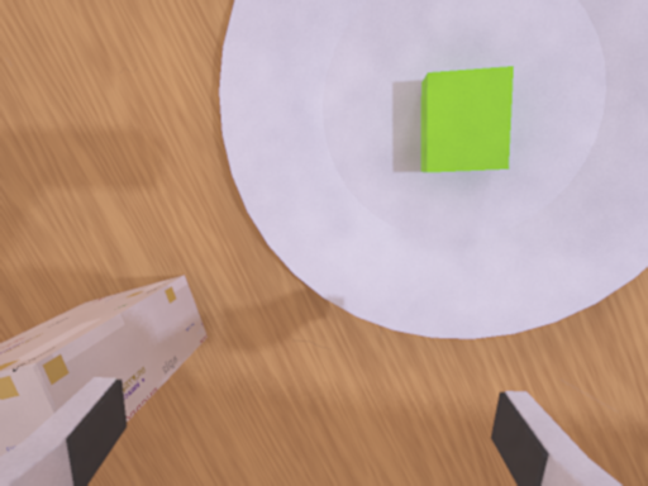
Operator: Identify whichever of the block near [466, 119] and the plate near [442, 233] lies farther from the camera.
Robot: The plate
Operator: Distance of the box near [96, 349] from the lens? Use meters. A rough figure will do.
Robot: Approximately 0.14 m
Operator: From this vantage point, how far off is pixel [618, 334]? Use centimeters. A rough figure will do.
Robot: Approximately 19 cm
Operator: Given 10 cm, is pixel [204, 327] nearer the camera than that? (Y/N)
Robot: N
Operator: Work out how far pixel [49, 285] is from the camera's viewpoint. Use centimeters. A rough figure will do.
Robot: Approximately 23 cm
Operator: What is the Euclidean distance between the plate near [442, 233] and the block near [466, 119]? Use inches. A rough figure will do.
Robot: Approximately 2 in
